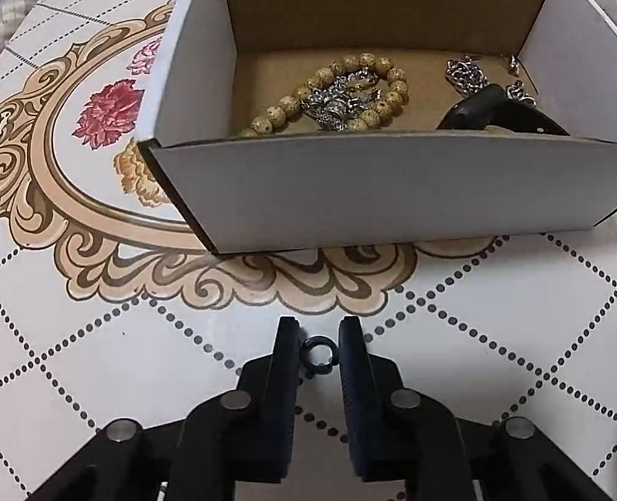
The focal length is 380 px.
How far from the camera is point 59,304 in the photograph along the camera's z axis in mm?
136

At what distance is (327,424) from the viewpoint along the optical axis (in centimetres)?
12.0

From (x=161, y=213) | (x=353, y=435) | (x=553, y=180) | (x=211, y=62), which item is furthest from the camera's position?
(x=161, y=213)

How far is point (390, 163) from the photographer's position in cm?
8.7

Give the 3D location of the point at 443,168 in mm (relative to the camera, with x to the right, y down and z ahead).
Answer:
(35, -21, 91)

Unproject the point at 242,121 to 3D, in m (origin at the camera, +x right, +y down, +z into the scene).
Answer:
(-0.031, -0.059, 0.162)

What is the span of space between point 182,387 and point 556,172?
0.474 ft

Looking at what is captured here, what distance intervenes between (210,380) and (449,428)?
8.7 cm

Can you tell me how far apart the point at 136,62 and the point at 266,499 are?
23.1 cm

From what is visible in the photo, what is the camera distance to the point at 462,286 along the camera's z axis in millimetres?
136

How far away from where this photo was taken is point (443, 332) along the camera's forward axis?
130mm

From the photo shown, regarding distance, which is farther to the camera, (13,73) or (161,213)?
(13,73)

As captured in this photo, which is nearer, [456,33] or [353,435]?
[353,435]

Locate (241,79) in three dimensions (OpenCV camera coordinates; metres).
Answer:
(-0.034, -0.086, 0.172)

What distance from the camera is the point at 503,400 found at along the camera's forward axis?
120mm

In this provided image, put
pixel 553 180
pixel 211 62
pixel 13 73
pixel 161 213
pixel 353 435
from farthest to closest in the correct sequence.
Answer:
1. pixel 13 73
2. pixel 161 213
3. pixel 211 62
4. pixel 553 180
5. pixel 353 435

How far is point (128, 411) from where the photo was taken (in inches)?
4.77

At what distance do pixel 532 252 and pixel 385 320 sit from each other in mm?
72

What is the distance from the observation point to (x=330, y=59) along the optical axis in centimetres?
17.7

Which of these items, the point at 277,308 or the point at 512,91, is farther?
the point at 512,91

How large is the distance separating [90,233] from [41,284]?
35 mm

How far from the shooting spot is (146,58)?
18.6 centimetres

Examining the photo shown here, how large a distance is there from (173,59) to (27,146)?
6.02 inches
